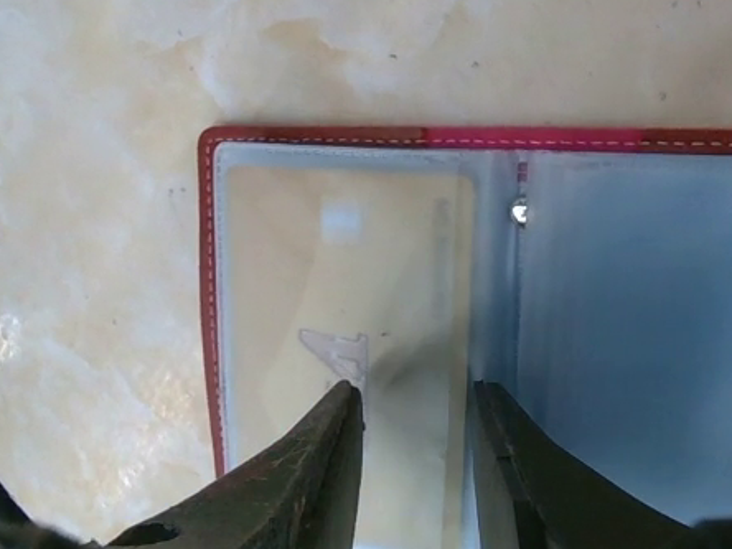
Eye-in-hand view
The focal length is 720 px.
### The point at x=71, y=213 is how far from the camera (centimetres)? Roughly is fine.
Roughly 20 centimetres.

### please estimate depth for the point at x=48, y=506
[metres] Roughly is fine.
Roughly 0.23 metres.

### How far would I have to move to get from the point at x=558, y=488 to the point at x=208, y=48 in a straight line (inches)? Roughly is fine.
Roughly 5 inches.

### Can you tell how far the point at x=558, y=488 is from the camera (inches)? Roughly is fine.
Roughly 3 inches.

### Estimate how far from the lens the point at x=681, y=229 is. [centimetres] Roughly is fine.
Roughly 12 centimetres.

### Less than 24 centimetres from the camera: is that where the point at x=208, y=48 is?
Yes.

